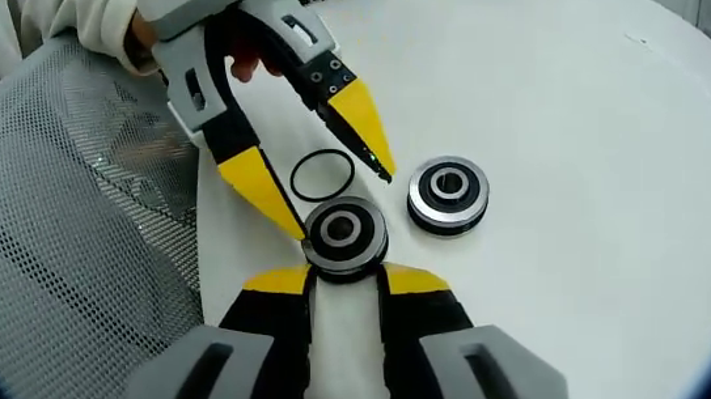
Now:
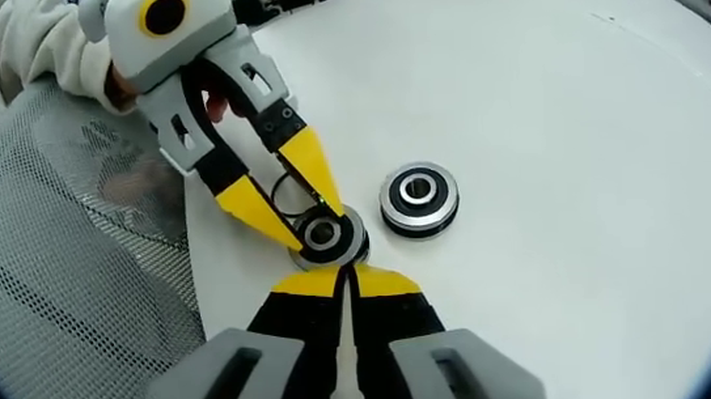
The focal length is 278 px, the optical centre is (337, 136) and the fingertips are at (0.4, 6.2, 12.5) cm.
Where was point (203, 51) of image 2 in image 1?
[237, 2]
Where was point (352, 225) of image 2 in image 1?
[373, 222]
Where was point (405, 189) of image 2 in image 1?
[436, 182]
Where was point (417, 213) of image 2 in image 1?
[446, 209]
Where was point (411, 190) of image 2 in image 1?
[442, 184]
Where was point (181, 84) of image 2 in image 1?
[203, 37]
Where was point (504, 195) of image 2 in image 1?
[532, 199]
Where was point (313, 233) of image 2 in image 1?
[330, 227]
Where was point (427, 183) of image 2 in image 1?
[459, 179]
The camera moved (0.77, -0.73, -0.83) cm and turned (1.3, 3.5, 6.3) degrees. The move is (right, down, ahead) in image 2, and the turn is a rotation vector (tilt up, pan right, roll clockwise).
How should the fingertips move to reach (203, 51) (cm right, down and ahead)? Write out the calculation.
Match in image 1: (237, 2)
Lens distortion: too large to triangulate
Depth by eye ≈ 14.0 cm
Right of the camera ≈ -7.6 cm
Down from the camera ≈ -4.8 cm
Offset = (right, down, depth) − fingertips = (-7.6, -4.8, 14.0) − (0.4, 6.2, 12.5) = (-8.0, -11.0, 1.5) cm
Would closing now pinch that exact spot? no
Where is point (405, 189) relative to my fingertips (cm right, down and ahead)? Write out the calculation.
Match in image 1: (436, 182)
Lens distortion: too large to triangulate
Depth by eye ≈ 14.0 cm
Right of the camera = (x − centre x) × depth ÷ focal length = (405 − 337) × 14.0 ÷ 278 = 3.4 cm
Down from the camera = (y − centre y) × depth ÷ focal length = (189 − 136) × 14.0 ÷ 278 = 2.7 cm
Offset = (right, down, depth) − fingertips = (3.4, 2.7, 14.0) − (0.4, 6.2, 12.5) = (3.0, -3.5, 1.5) cm
Would closing now pinch that exact spot? no
